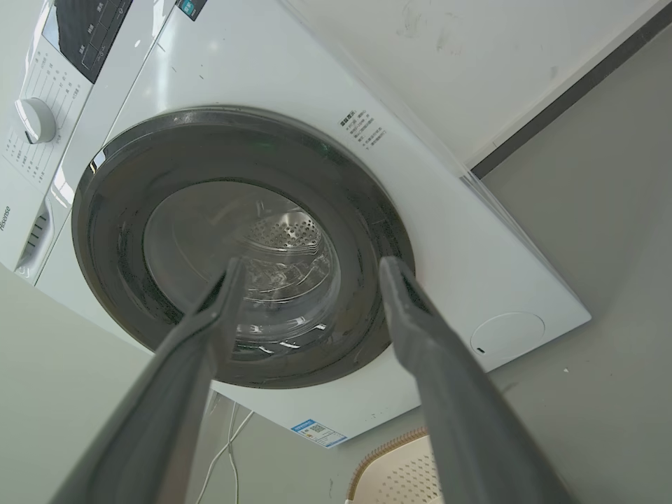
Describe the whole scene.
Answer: A white front-loading washer with a dark-rimmed round door stands on a grey floor, seen at a steep tilt. Two blurry grey gripper fingers reach in from the bottom of the view. Part of a beige basket and a pale cable are also visible near the lower edge.
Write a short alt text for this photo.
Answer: A tilted view of a white front-loading washing machine with two grey gripper fingers in the foreground.
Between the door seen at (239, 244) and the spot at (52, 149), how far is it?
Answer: That's roughly 11.1 inches.
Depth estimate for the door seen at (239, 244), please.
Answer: Its depth is about 21.7 inches.
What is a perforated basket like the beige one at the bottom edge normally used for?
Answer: It is normally used for holding or carrying loose items, such as clothes.
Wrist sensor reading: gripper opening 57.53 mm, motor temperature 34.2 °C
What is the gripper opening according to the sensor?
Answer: The gripper opening is 57.53 mm.
